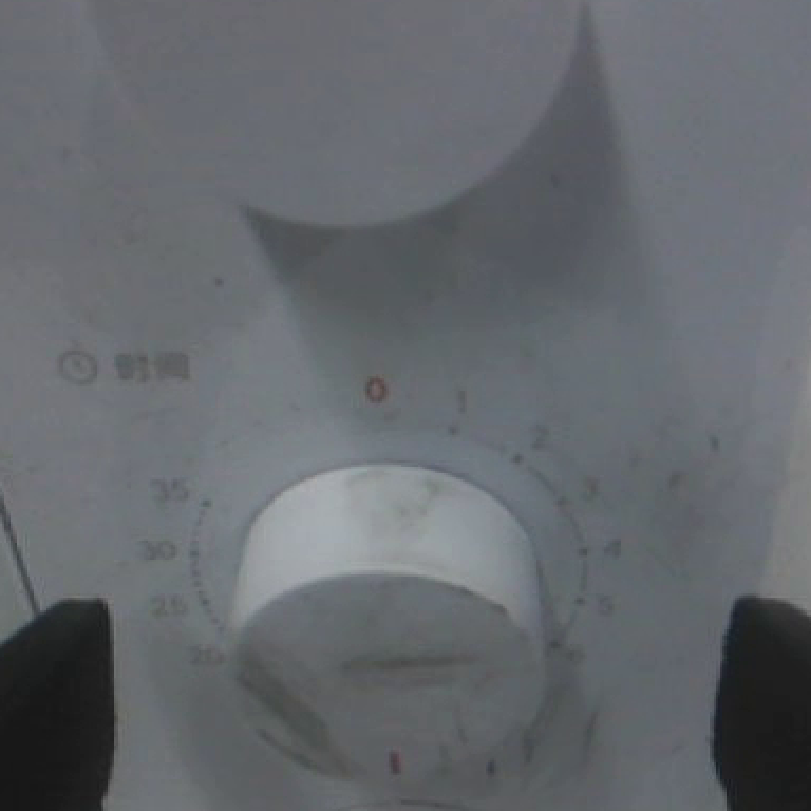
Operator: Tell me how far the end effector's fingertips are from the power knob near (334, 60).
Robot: roughly 6.9 centimeters
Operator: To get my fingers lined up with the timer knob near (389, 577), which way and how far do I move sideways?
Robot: 0.3 centimeters to the left
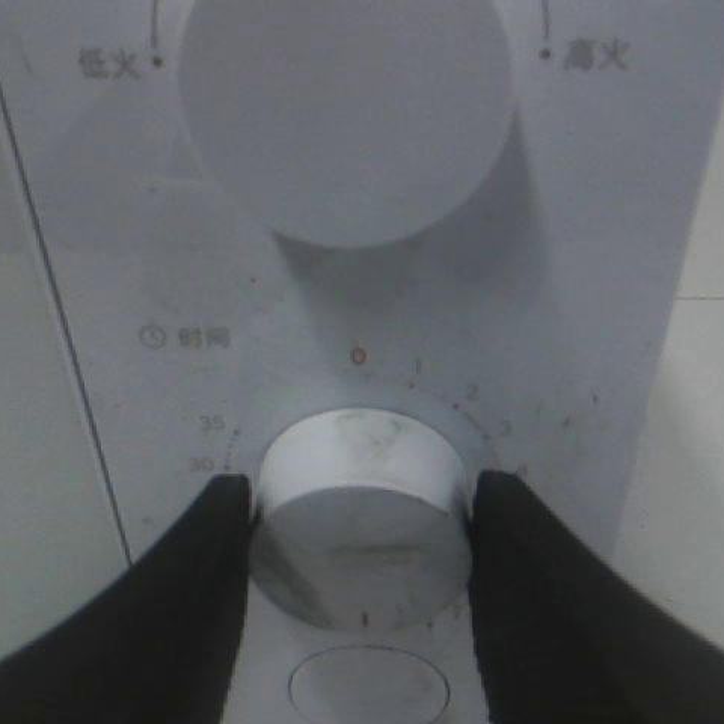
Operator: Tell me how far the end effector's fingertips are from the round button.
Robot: roughly 6.8 centimeters
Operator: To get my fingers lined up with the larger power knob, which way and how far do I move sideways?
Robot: 0.2 centimeters to the left
